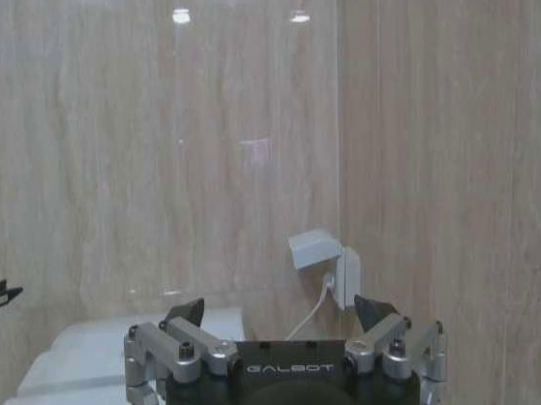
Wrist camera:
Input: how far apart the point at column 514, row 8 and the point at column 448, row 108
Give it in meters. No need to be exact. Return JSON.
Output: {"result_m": 0.12}
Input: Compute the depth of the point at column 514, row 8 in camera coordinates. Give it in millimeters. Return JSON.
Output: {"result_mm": 333}
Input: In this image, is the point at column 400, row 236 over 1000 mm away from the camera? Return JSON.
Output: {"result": false}
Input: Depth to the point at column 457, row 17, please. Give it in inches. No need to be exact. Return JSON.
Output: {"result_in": 17}
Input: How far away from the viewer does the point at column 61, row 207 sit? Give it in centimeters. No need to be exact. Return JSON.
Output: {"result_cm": 77}
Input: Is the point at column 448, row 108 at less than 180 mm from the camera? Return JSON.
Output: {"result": false}
